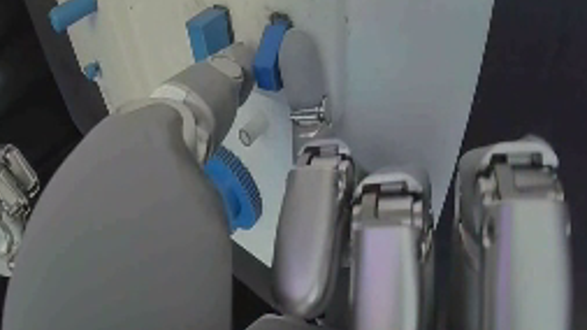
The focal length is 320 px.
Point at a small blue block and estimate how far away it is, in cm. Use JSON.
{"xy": [209, 31], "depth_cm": 13.9}
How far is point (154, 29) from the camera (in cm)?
20.4
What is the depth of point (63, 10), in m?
0.202
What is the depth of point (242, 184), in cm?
21.3
